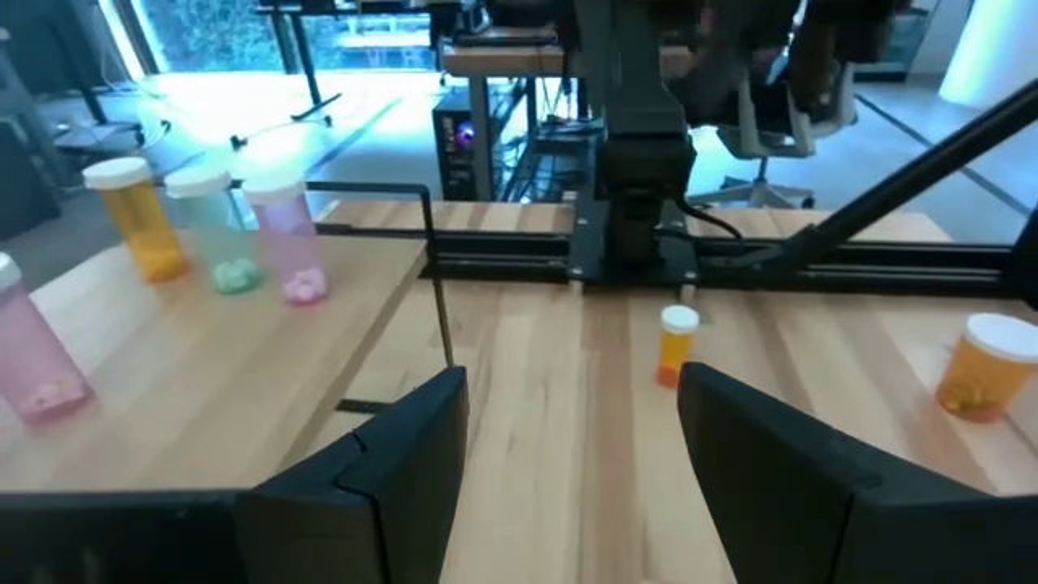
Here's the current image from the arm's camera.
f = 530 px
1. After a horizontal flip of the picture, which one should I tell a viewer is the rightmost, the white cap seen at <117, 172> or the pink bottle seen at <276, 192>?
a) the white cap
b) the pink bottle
a)
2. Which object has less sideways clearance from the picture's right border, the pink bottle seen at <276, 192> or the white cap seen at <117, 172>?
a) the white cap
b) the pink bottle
b)
